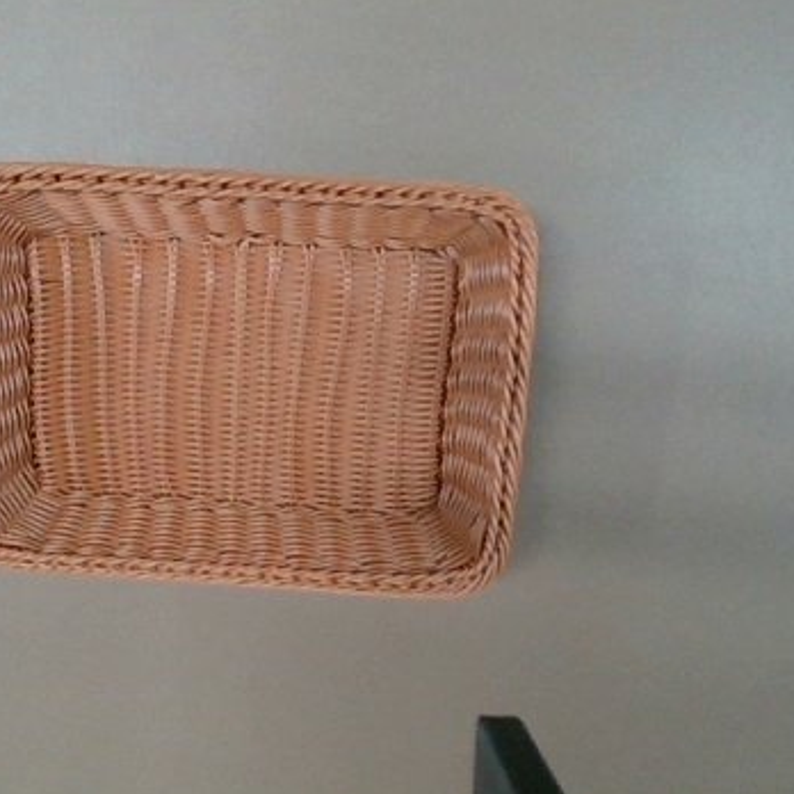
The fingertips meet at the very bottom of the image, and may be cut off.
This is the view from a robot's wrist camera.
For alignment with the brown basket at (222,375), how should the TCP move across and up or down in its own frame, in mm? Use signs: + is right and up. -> [-23, 61]
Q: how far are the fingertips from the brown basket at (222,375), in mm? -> 431
